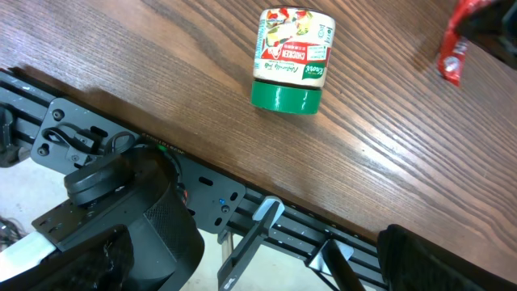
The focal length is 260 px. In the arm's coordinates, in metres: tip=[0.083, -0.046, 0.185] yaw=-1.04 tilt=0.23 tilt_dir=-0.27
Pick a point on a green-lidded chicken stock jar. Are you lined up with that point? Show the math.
Green-lidded chicken stock jar: at (296, 28)
Spot straight below the gripper: (228, 122)
Error right in the picture ~ 0.052 m
Error up in the picture ~ 0.088 m
Picture right, in the arm's axes = (cos(yaw), sin(yaw)) = (cos(-1.04), sin(-1.04)) = (0.506, -0.862)
Picture up, in the arm's axes = (-sin(yaw), cos(yaw)) = (0.862, 0.506)
Move = error right * picture right + error up * picture up = 0.052 * (0.506, -0.862) + 0.088 * (0.862, 0.506) = (0.102, 0.000) m
Target = tip + move = (0.083, -0.046) + (0.102, 0.000) = (0.185, -0.046) m
Distance to move = sqrt(0.102**2 + 0.000**2) = 0.102 m
Lined up (within 0.02 m)? 0.102 >= 0.02, so no
